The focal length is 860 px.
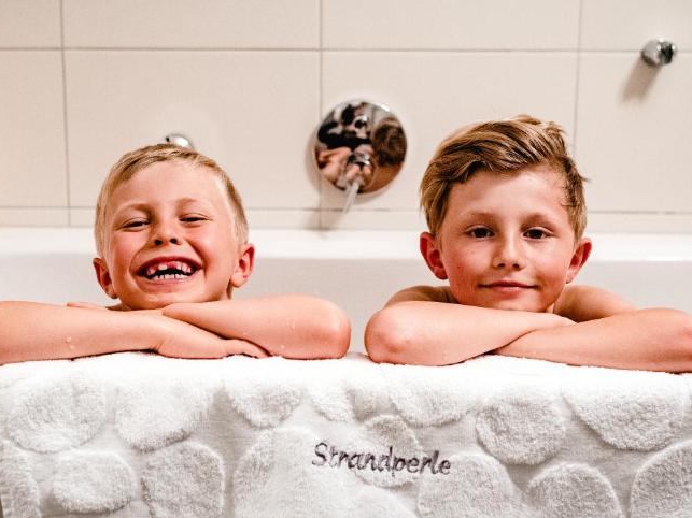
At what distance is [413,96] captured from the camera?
5.17 feet

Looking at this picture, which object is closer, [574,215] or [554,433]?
[554,433]

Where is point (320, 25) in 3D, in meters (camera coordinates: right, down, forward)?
(-0.05, -0.42, 1.55)

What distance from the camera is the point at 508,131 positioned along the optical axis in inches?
41.1

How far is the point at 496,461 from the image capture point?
82 cm

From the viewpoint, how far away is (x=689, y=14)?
1.54 meters

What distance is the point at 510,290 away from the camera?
102cm

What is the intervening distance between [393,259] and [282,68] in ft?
1.33

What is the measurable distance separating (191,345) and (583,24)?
1.02 meters

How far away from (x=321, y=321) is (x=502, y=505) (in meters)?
0.25

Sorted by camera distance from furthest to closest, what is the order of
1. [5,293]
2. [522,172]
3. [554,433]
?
1. [5,293]
2. [522,172]
3. [554,433]

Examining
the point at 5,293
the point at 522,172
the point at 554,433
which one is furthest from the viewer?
the point at 5,293

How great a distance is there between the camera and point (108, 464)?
827 millimetres

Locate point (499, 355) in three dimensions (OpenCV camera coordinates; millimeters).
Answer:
(159, 99, 900)

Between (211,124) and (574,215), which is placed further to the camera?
(211,124)

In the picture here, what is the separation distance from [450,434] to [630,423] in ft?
0.54

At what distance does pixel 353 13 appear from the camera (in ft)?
5.06

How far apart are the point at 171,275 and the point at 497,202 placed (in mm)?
403

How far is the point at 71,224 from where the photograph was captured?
1.64 meters

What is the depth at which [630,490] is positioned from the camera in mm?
826

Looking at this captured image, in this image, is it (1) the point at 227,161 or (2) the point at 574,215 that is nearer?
(2) the point at 574,215

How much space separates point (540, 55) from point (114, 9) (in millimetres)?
776

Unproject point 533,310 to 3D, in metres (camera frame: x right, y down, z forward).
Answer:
(0.22, 0.06, 1.03)
